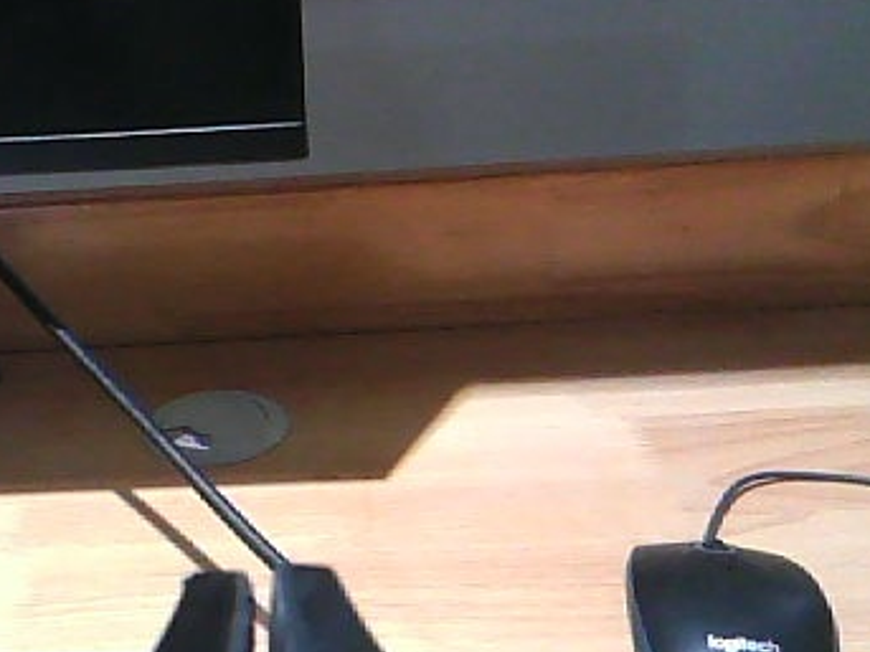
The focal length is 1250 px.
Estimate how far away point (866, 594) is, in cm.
44.5
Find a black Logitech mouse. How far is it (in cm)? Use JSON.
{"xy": [731, 627], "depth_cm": 38.6}
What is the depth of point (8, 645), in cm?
44.7
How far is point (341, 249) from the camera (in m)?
0.64
